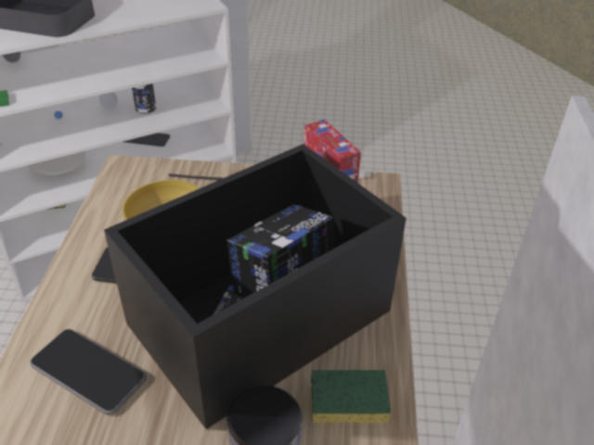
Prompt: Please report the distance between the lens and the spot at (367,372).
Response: ~772 millimeters.

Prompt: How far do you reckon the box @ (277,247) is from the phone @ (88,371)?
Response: ~287 millimeters.

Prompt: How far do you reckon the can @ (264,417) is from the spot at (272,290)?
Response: ~151 millimeters.

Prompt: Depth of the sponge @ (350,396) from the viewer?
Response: ~746 millimeters.

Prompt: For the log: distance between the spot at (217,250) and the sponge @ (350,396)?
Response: ~271 millimeters.

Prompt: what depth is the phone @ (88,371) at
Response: ~786 millimeters.

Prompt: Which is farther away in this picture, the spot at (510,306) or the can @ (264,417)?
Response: The spot at (510,306).

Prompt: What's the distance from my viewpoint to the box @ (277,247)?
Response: ~735 millimeters.

